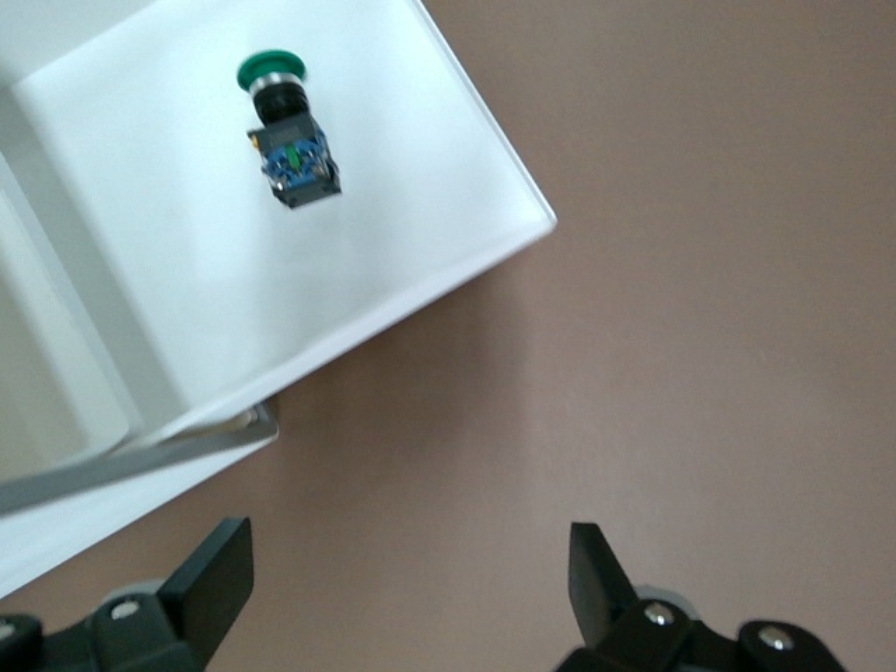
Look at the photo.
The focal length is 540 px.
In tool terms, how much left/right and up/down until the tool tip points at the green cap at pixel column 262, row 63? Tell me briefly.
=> Translate 91 mm left and 194 mm up.
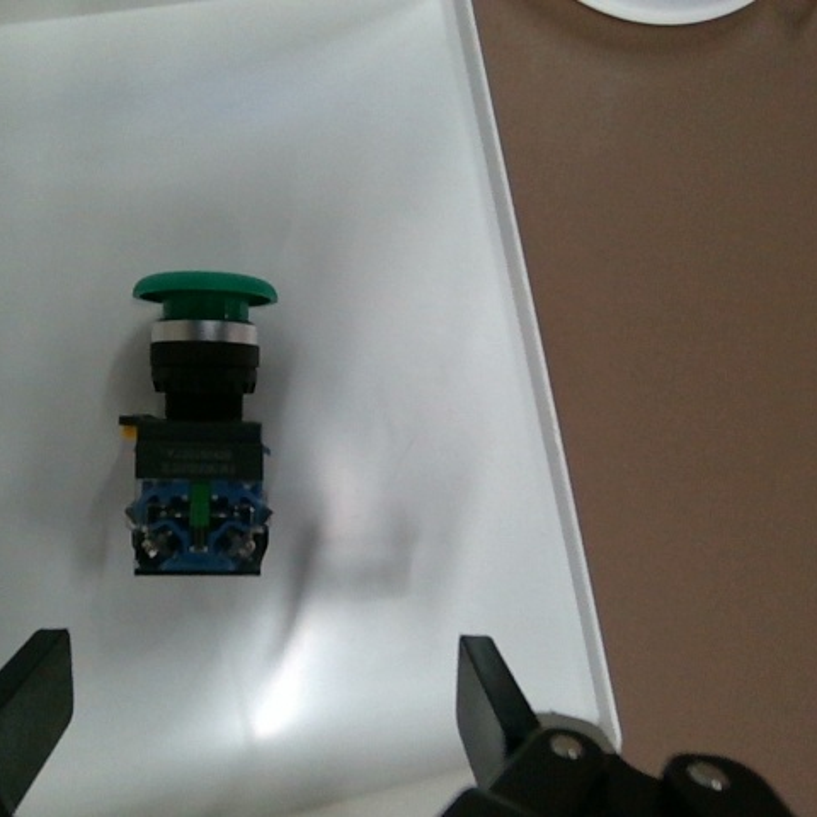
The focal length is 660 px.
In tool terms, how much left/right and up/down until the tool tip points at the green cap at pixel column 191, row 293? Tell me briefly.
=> Translate 21 mm left and 89 mm up.
